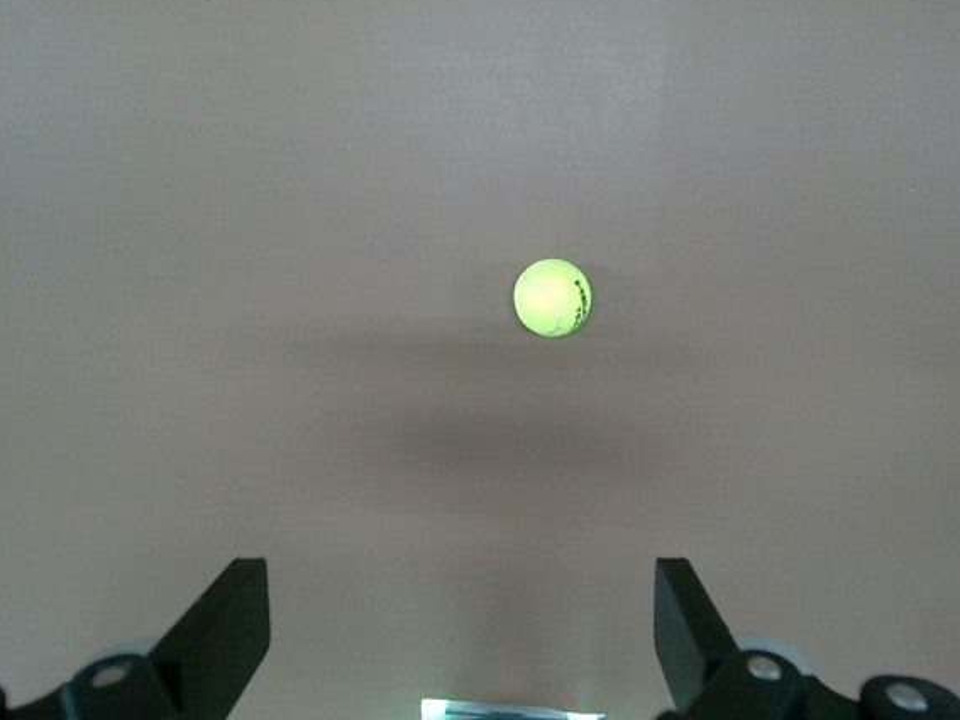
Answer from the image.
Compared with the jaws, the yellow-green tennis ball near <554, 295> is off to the right.
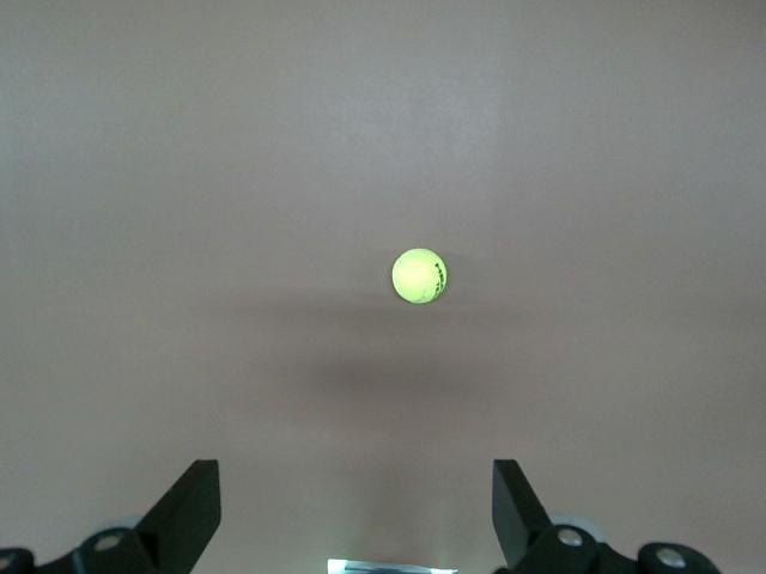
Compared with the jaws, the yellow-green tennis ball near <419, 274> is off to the right.
